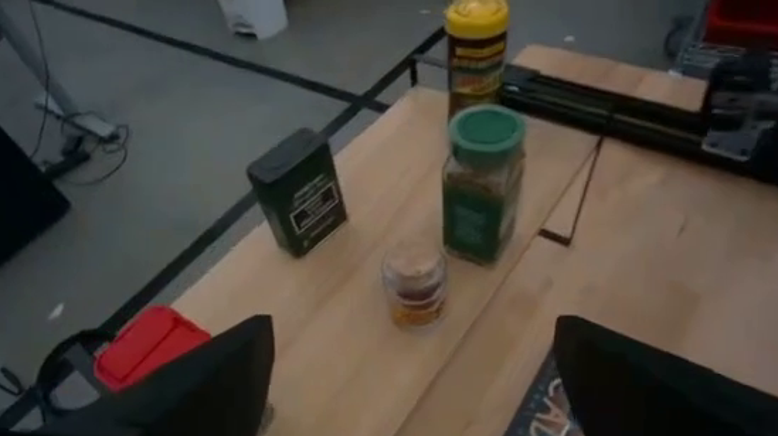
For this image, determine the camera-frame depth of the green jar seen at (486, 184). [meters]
about 0.274 m

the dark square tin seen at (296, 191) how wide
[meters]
about 0.059 m

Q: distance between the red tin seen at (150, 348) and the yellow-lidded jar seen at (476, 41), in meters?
about 0.321 m

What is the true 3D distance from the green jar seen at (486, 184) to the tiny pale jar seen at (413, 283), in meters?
about 0.074 m

